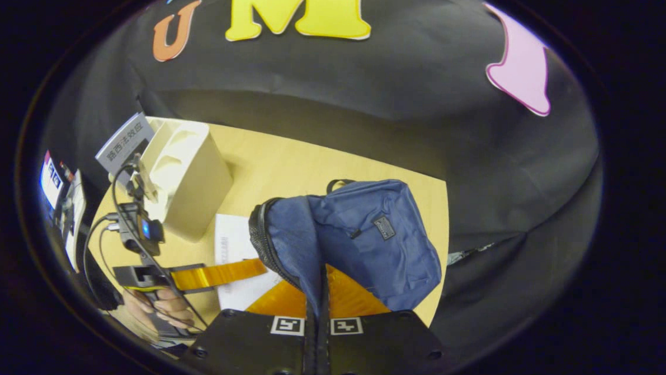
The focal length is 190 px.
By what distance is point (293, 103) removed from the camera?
440 millimetres

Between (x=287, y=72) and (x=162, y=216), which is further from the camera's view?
(x=287, y=72)

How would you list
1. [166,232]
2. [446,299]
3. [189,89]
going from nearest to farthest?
[166,232]
[189,89]
[446,299]

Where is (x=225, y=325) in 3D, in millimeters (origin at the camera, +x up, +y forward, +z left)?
(-69, 54, 46)

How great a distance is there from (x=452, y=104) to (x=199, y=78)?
0.685 m

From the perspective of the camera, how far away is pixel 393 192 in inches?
15.44

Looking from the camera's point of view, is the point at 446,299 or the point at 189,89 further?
the point at 446,299

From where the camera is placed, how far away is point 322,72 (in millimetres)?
349

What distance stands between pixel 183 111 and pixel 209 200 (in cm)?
52.9

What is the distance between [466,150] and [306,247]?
46.9 centimetres

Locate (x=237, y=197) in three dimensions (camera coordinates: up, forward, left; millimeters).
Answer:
(-26, 450, 240)

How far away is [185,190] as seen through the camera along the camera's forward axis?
280mm

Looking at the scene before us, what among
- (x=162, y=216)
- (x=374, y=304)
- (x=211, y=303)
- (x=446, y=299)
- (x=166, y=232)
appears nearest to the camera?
(x=374, y=304)

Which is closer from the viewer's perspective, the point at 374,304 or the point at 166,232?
the point at 374,304

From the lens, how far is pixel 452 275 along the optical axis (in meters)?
0.670

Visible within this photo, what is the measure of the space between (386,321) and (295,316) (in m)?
0.045

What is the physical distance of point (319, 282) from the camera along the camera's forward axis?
11.2cm

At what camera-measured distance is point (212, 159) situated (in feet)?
1.120

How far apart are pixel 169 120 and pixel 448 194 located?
0.817 metres

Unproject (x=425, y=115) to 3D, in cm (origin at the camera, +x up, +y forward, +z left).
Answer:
(18.2, 36.8, -20.5)

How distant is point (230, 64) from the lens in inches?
13.97

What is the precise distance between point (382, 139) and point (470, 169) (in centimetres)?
26.7

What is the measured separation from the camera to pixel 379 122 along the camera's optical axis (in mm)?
427
